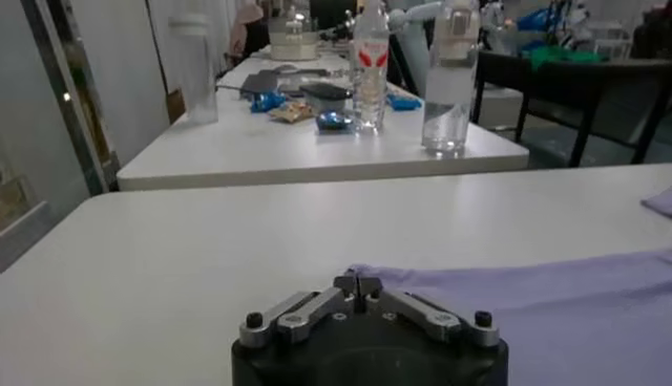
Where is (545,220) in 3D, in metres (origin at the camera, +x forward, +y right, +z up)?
(0.341, 0.207, -0.022)

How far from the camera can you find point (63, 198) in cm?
143.0

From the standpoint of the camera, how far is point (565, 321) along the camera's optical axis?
22.6cm

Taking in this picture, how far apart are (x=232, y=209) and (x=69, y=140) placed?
1.55m

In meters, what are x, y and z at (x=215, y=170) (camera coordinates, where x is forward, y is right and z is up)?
(0.461, -0.161, 0.037)

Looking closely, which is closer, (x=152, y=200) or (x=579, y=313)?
(x=579, y=313)

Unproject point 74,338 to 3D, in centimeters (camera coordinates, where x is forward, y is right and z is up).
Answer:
(21.4, -16.4, -8.7)

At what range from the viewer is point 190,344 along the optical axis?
0.21 meters

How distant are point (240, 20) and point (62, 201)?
3231mm

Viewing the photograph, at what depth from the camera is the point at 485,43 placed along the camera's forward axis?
5391 mm

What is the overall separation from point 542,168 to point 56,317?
2.95 meters

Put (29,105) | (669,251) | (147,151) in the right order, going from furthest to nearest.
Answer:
1. (29,105)
2. (147,151)
3. (669,251)

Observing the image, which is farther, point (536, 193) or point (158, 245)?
point (536, 193)

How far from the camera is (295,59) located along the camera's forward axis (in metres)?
1.86

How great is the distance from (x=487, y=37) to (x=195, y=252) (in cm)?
610.3

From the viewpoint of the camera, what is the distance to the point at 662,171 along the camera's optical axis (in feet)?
1.48

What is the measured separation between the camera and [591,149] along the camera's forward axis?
9.500 feet

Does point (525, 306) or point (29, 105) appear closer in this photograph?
point (525, 306)

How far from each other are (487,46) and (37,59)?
18.663 ft

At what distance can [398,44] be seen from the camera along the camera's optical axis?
1981 millimetres

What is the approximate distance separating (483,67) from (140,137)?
2547 mm

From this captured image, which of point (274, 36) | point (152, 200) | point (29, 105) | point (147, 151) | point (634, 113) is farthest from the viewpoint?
point (634, 113)

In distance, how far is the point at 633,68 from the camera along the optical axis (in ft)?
6.15
